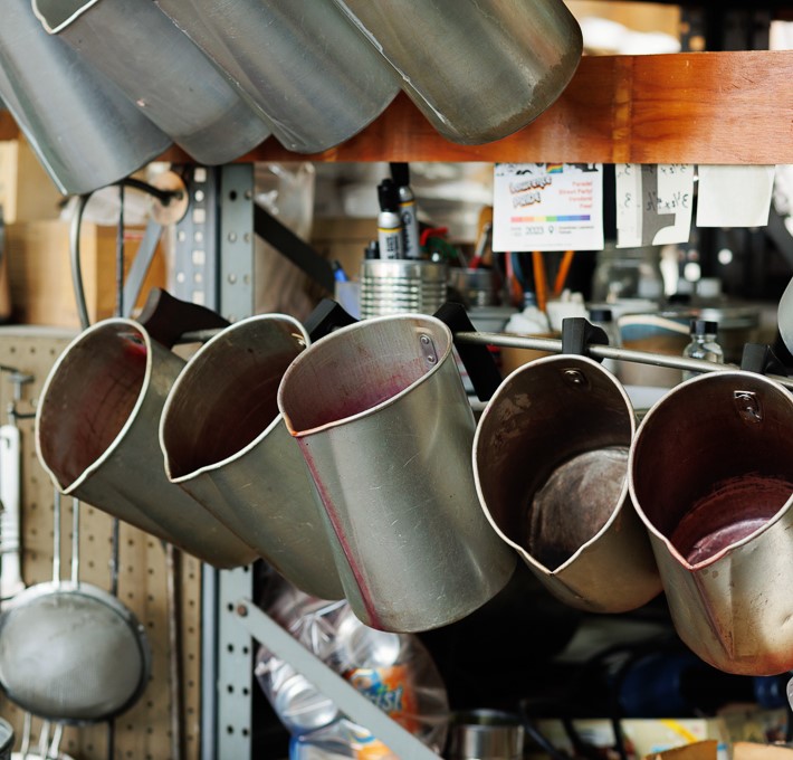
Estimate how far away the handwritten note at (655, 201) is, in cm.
186.7
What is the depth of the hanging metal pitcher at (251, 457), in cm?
183.5
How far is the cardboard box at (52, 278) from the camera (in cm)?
247.8
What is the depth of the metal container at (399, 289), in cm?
197.9
